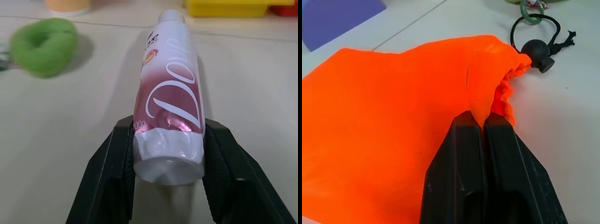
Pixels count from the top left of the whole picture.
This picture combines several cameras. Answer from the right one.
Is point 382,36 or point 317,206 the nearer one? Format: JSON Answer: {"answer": "point 317,206"}
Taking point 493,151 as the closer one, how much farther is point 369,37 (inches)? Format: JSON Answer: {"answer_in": 7.8}
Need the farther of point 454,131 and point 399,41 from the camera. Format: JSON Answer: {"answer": "point 399,41"}
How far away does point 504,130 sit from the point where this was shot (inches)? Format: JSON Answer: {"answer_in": 2.9}
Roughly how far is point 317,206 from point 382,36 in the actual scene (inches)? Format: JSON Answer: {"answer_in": 6.9}
